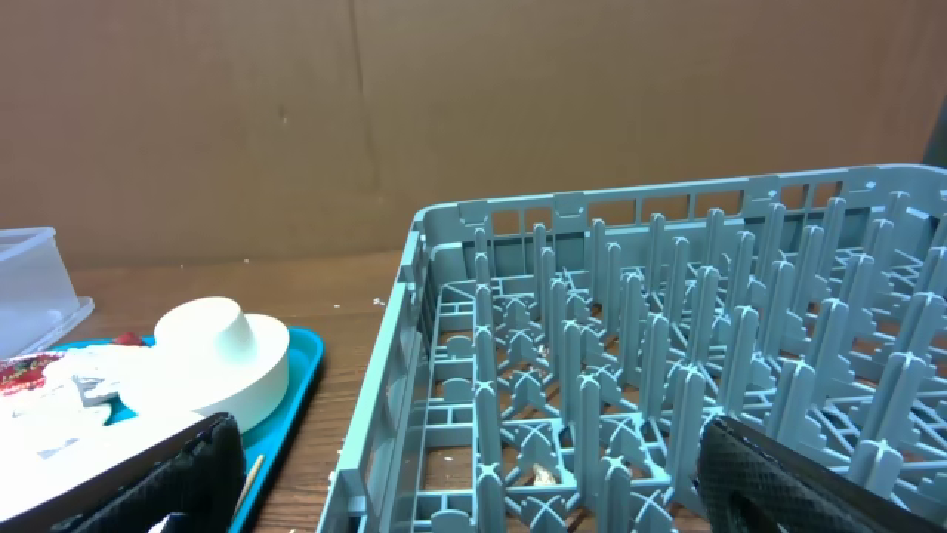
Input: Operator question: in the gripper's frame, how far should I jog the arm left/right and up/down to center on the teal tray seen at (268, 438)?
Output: left: 14.6 cm; down: 18.7 cm
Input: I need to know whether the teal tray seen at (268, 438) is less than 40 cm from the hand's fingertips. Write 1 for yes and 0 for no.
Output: 1
